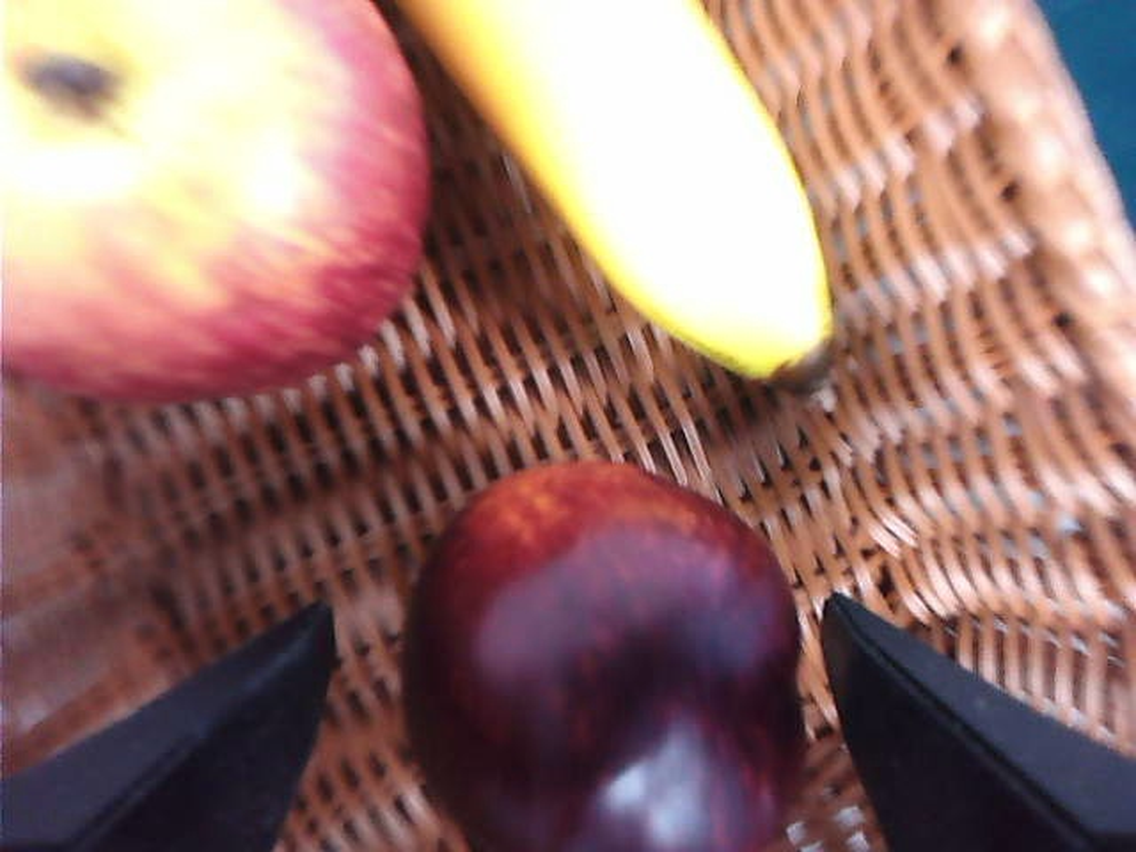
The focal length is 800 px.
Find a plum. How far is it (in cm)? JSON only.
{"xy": [604, 657], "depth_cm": 10.1}
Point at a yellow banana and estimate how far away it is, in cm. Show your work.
Pixel: (641, 178)
Endpoints: (564, 220), (749, 81)
Apparent size = sqrt((749 - 564)**2 + (220 - 81)**2) = 231 px
Actual size ~ 3.6 cm
Distance from the camera = focal length * actual size / apparent size = 800 * 3.6 / 231 = 12.5 cm
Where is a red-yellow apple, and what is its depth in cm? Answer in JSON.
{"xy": [196, 197], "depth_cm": 9.1}
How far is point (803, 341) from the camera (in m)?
0.128
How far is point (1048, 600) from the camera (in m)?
0.135
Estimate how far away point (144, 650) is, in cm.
14.5
